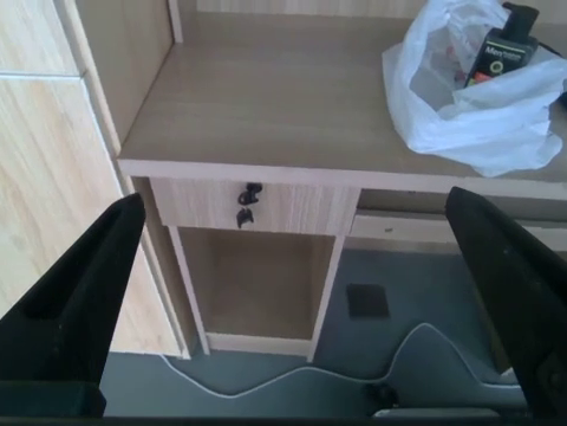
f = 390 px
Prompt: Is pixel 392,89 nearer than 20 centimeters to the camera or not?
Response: no

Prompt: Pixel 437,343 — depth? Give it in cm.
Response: 104.9

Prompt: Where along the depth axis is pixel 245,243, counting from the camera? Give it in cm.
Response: 109.6

